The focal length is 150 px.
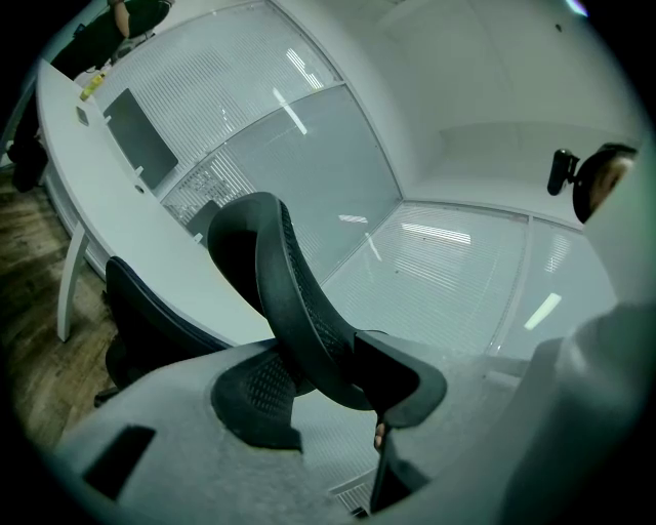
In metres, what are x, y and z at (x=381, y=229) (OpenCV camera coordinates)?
(0.498, -0.292, 1.387)

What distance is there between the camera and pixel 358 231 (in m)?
1.350

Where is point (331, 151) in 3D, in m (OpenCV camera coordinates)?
(0.023, -0.816, 1.016)

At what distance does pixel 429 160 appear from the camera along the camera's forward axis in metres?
1.534

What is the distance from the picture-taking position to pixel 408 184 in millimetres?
1467

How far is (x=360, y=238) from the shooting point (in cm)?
138.6

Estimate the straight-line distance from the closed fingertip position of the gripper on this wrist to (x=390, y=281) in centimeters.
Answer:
95.9

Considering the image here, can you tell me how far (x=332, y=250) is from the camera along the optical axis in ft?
4.214

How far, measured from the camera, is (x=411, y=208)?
1.361 metres

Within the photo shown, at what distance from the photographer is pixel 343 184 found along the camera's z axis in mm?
1146

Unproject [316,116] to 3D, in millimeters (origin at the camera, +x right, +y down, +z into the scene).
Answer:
(-88, -1038, 873)

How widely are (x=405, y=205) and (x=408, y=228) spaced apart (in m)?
0.388

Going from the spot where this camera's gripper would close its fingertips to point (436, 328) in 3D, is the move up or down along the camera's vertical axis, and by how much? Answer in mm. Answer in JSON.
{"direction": "down", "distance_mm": 286}

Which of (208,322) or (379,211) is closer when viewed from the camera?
(208,322)

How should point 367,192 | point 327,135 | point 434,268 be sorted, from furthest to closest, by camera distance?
point 367,192 → point 327,135 → point 434,268

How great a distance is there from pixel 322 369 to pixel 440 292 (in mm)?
922

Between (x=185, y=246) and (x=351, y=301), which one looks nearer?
(x=185, y=246)

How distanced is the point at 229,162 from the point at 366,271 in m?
1.184

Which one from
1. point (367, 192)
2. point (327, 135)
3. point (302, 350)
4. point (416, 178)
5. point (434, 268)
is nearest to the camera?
point (302, 350)

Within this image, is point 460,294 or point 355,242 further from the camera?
point 355,242

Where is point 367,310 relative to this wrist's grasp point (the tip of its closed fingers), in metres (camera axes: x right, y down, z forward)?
(0.235, 0.259, 0.815)

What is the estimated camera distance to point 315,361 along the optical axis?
7.3 centimetres

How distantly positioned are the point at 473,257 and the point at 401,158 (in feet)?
3.899

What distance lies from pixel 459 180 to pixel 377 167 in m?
0.899

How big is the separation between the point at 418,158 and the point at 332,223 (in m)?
1.352

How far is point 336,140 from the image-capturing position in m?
1.004

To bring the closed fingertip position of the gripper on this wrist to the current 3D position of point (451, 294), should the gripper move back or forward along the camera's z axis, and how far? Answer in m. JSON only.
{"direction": "forward", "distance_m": 0.586}
